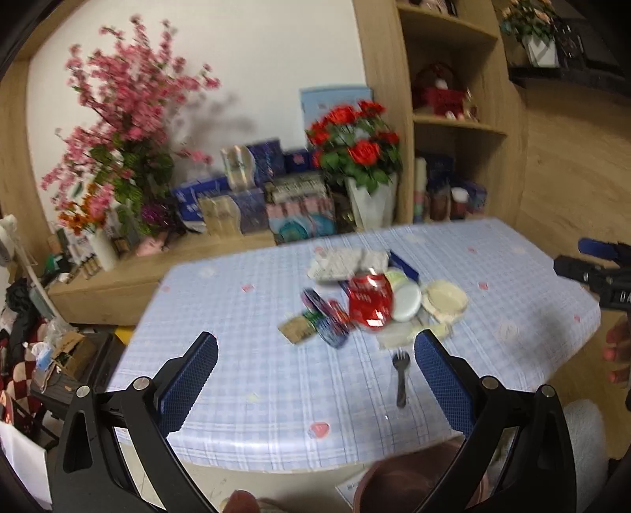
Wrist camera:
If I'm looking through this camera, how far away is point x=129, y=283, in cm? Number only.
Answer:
75.8
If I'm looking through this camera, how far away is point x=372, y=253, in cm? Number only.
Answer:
49.5
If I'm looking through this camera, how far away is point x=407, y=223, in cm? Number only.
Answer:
73.9
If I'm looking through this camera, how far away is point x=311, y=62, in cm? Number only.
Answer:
72.8
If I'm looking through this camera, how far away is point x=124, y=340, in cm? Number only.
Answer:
89.6
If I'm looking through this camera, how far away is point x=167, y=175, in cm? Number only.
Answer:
90.9
